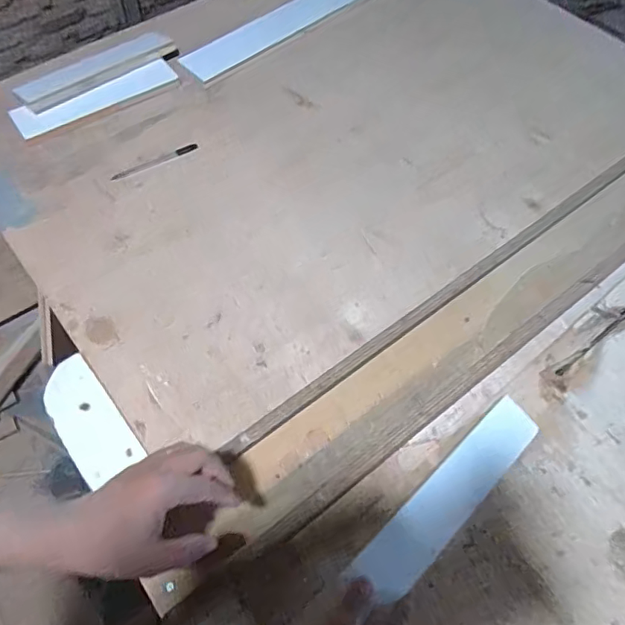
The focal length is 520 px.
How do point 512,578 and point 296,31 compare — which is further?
point 296,31

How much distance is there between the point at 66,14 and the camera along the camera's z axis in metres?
1.867

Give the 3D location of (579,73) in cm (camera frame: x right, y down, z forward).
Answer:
(52.6, -47.7, 106.7)

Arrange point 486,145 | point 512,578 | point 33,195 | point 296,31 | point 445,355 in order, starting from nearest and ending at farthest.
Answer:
1. point 512,578
2. point 445,355
3. point 33,195
4. point 486,145
5. point 296,31

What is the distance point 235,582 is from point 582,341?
0.564m

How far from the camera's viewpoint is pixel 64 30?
74.84 inches

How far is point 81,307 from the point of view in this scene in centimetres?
72.6

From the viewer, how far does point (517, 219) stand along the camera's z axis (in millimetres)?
869

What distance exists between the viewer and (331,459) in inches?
24.45

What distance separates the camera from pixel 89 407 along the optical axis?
25.48 inches

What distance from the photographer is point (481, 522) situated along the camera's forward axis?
62.0cm

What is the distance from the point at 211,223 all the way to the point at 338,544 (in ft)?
1.653

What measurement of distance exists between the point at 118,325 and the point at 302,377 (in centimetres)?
27.3

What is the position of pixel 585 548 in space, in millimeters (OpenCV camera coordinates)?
(307, 268, 620)

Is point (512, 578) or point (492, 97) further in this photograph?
point (492, 97)

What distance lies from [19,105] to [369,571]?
94.9cm

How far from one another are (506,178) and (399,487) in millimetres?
575

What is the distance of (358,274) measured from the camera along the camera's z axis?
2.599ft

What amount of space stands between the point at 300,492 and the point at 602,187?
69.4 centimetres

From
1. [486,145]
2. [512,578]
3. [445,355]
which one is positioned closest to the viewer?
[512,578]

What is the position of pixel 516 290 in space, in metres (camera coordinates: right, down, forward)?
(0.289, -0.032, 0.767)

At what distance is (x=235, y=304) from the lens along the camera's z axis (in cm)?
74.6

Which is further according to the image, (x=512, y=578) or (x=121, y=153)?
(x=121, y=153)
